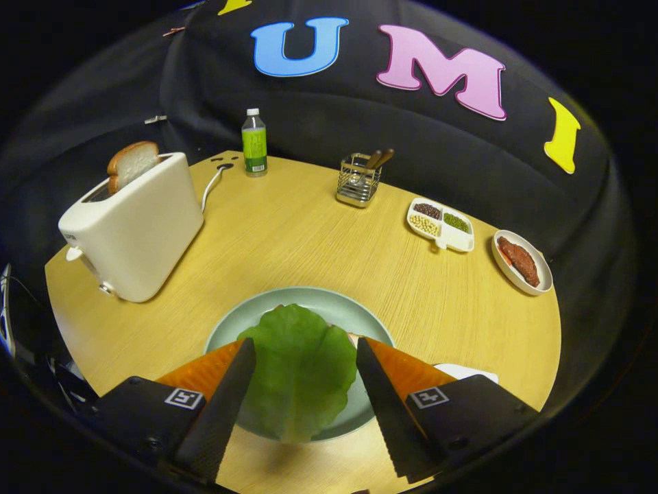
Q: For this image, determine the depth of the point at 322,298. Report lengths in m. Just the number.
A: 0.263
Q: For this image, determine the depth of the point at 395,416. Report lengths in m. Just the number.
A: 0.065
Q: For this image, determine the depth of the point at 469,252. Report lengths in m. Just the number.
A: 0.401
Q: For this image, determine the depth of the point at 470,264. Report lengths in m. Just the number.
A: 0.373
Q: For this image, determine the depth of the point at 140,197. Report lengths in m. Just the number.
A: 0.187
Q: For this image, determine the depth of the point at 341,280. Report lengths in m. Just the number.
A: 0.321
Q: What is the depth value of the point at 477,287 in m? Just the number.
A: 0.331
